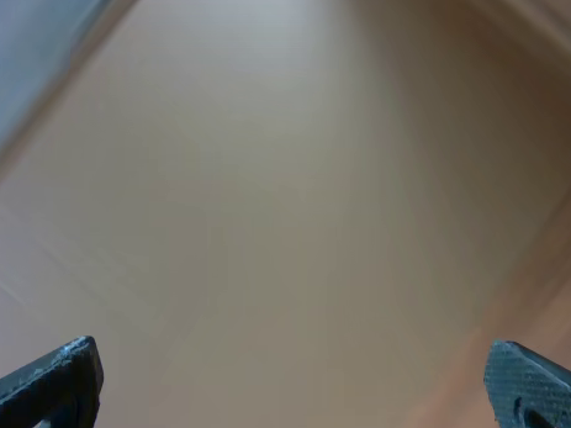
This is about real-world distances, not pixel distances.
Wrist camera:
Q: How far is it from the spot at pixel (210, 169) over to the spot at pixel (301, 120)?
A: 16.4 cm
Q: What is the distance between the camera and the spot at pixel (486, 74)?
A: 61.7 cm
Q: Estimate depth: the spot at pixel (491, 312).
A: 59.9 cm
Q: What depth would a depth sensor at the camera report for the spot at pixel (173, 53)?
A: 64.9 cm
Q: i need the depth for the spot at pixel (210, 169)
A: 63.9 cm
